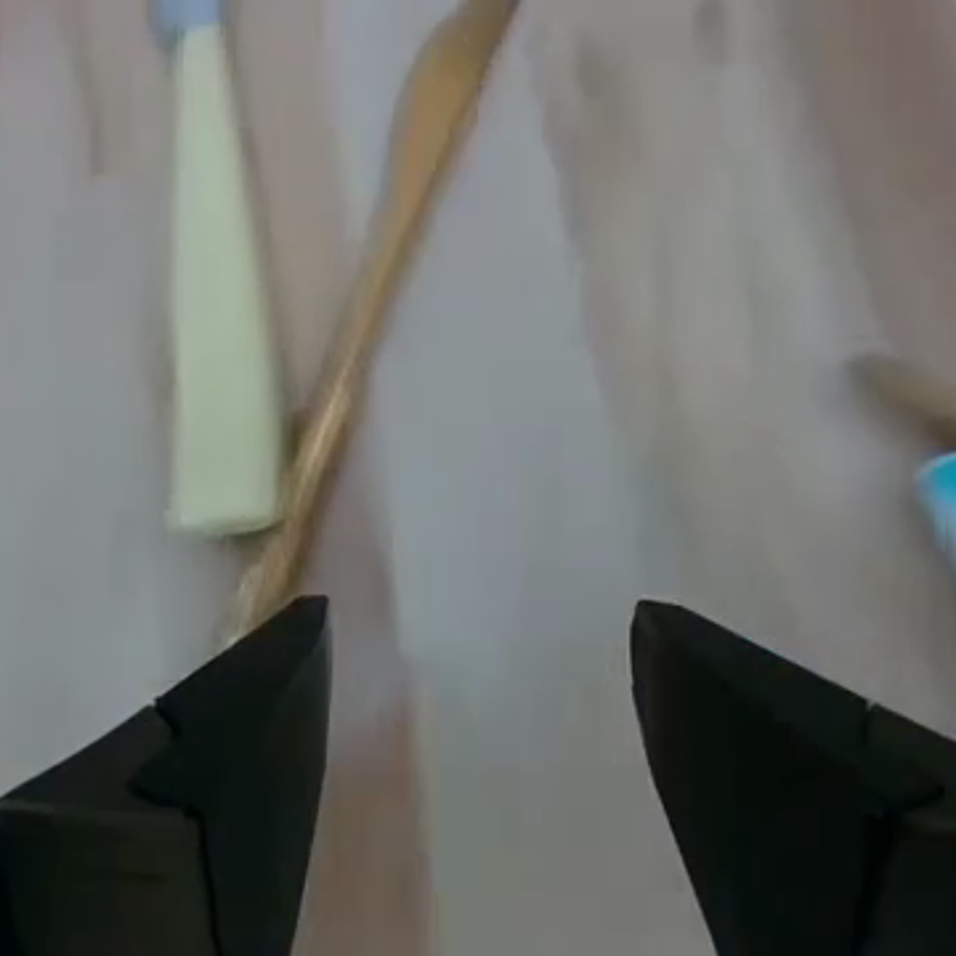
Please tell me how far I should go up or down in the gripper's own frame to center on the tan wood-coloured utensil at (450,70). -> up 7.6 centimetres
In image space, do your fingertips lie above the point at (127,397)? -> no
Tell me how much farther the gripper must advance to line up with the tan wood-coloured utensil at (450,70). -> 10.5 centimetres
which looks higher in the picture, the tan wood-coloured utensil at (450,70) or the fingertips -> the tan wood-coloured utensil at (450,70)
